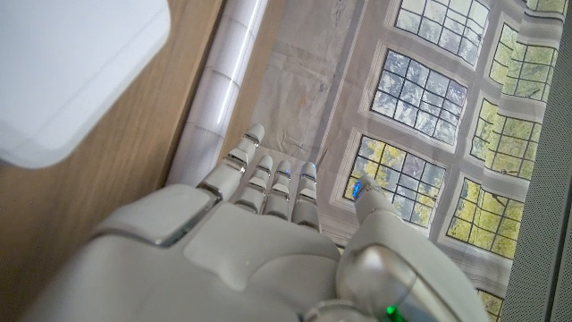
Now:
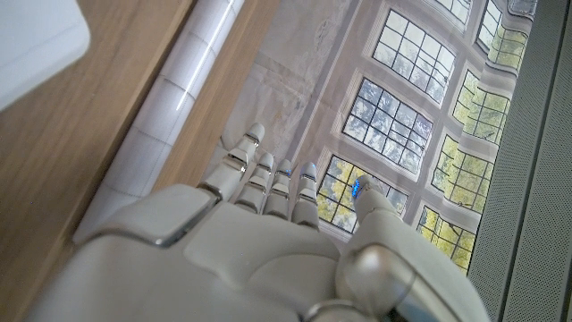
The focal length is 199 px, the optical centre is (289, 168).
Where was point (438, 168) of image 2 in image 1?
[476, 136]
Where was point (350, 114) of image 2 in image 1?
[377, 90]
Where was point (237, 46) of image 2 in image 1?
[259, 33]
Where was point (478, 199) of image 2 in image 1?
[525, 164]
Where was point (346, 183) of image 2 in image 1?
[379, 163]
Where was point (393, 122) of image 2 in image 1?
[424, 92]
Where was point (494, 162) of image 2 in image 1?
[542, 122]
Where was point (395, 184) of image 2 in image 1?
[431, 158]
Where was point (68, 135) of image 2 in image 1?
[141, 134]
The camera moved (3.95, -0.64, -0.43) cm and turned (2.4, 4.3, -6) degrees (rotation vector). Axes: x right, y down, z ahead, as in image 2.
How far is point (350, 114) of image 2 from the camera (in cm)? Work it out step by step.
Match in image 1: (377, 90)
Lens distortion: small, but non-square pixels can throw off triangulation
Depth by eye ~ 56.0 cm
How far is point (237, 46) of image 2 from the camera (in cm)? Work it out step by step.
Match in image 1: (259, 33)
Lens distortion: small, but non-square pixels can throw off triangulation
Depth by eye ~ 37.5 cm
